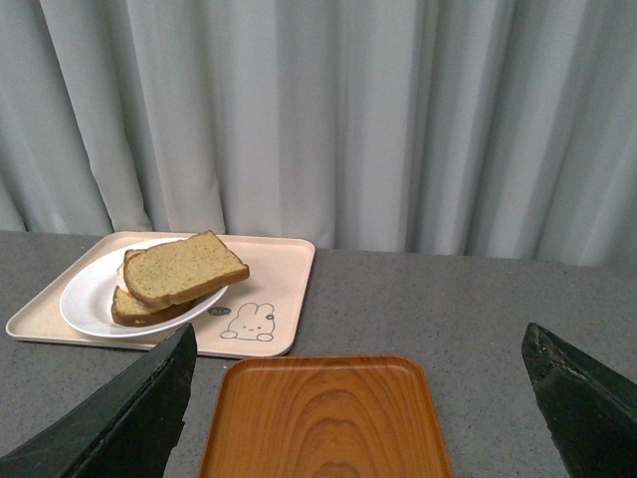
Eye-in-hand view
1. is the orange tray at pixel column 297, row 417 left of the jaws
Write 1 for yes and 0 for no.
1
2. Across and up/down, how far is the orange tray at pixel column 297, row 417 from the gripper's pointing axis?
left 3.1cm; down 28.7cm
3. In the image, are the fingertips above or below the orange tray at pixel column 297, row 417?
above
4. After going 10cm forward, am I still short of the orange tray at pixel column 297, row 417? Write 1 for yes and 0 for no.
1
